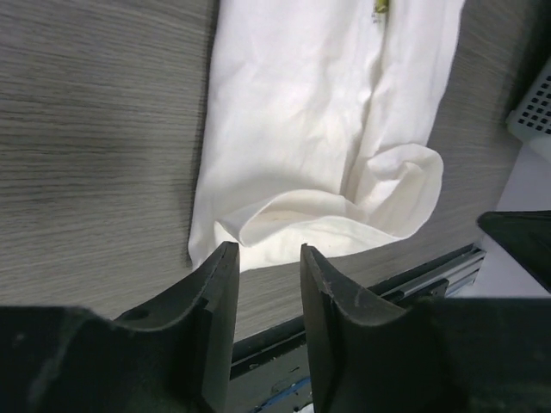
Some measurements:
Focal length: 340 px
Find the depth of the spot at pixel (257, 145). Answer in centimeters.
approximately 21.2 centimeters
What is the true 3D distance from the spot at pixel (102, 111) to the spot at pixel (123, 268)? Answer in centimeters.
approximately 8.7 centimeters
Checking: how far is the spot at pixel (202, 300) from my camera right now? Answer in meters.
approximately 0.083 meters
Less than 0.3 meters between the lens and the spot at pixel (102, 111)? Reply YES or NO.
YES
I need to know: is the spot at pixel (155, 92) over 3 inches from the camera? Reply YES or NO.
YES
